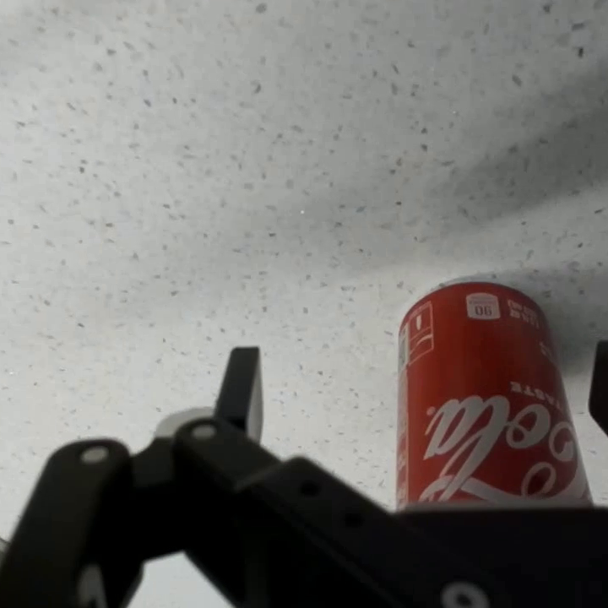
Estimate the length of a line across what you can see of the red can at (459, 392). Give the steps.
Physical size ≈ 5.2 cm
Edges: (398, 393), (563, 392)
Size in the image = √((563 − 398)² + (393 − 392)²) = 165 px
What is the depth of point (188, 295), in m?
0.252
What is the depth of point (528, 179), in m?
0.199
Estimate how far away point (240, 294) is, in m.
0.248
